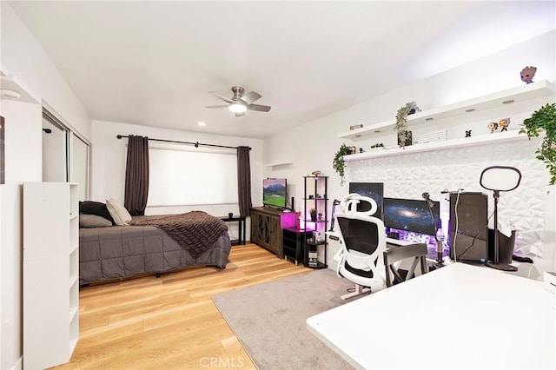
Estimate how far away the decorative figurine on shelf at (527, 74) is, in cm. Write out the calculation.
Endpoints: (528, 66), (528, 83)
True size ~ 13.4 cm
Size in pixels = 83 - 66 = 17 px
Focal length ~ 240 px
Depth = focal length * true size / size in pixels = 240 * 13.4 / 17 = 189.2 cm
